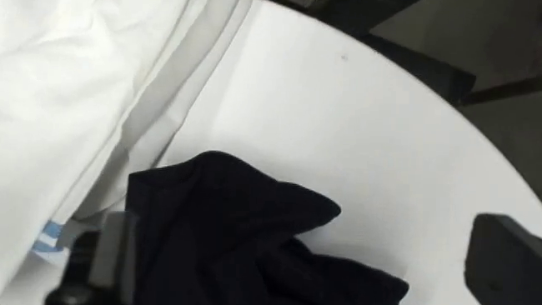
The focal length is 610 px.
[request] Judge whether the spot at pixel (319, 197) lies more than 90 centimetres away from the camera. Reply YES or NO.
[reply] NO
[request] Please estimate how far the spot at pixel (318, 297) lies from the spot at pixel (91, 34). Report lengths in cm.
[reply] ~25.1 centimetres
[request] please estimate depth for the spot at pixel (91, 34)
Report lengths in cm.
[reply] ~44.5 centimetres
